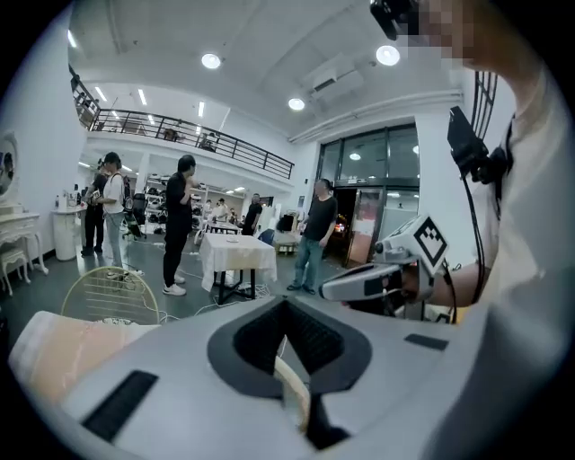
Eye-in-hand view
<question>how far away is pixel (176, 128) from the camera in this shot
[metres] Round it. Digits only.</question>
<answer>3.0</answer>
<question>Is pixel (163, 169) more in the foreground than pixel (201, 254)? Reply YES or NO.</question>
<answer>NO</answer>
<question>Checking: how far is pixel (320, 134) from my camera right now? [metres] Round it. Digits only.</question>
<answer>4.4</answer>
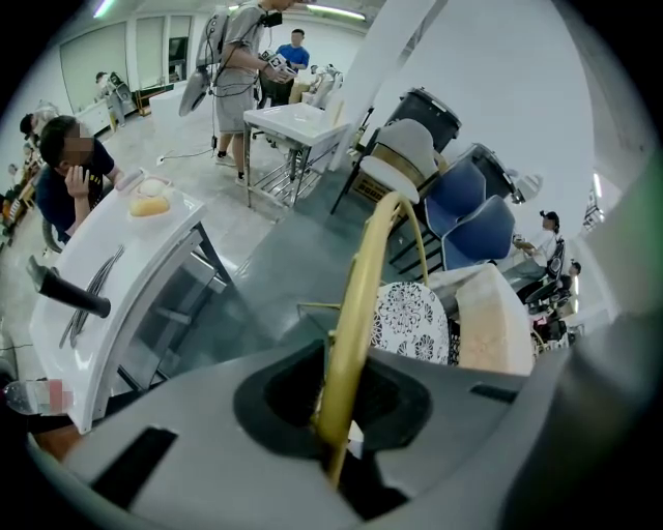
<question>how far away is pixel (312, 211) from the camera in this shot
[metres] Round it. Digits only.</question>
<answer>1.0</answer>
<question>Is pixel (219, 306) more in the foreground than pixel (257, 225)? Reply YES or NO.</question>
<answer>YES</answer>
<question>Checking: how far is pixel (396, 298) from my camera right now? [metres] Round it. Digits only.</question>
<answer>0.4</answer>
